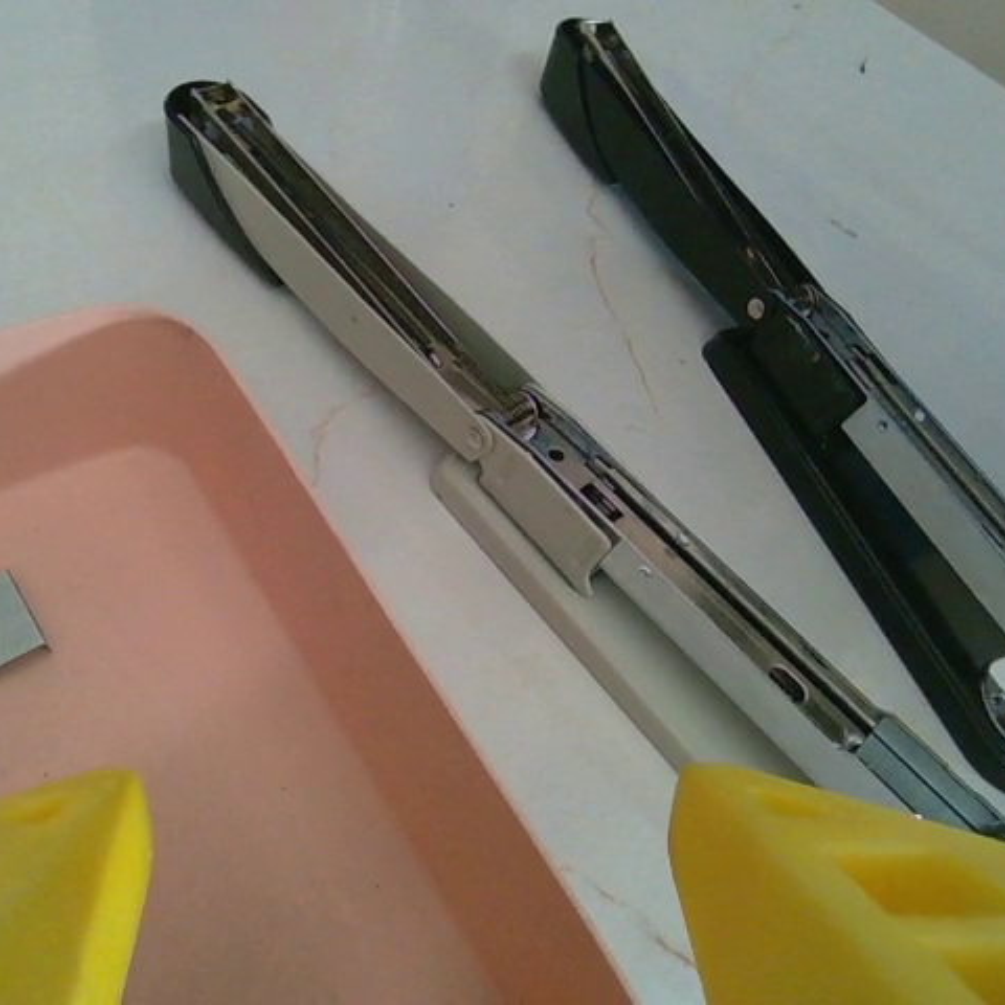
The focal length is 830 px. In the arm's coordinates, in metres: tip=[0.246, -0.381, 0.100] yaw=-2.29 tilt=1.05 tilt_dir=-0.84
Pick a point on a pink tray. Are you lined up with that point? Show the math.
Pink tray: at (346, 859)
Where the gripper would land if lowered vertically: (323, 904)
Error right in the image ≈ 0.005 m
Error up in the image ≈ 0.008 m
Image right, in the arm's axes = (cos(yaw), sin(yaw)) = (cos(-2.29), sin(-2.29)) = (-0.659, -0.752)
Image up, in the arm's axes = (-sin(yaw), cos(yaw)) = (0.752, -0.659)
Move = error right * image right + error up * image up = 0.005 * (-0.659, -0.752) + 0.008 * (0.752, -0.659) = (0.003, -0.009) m
New position = tip + move = (0.246, -0.381) + (0.003, -0.009) = (0.249, -0.390) m
Length of the move = sqrt(0.003^2 + (-0.009)^2) = 0.009 m
Lined up (within 0.02 m)? 0.009 < 0.02, so yes
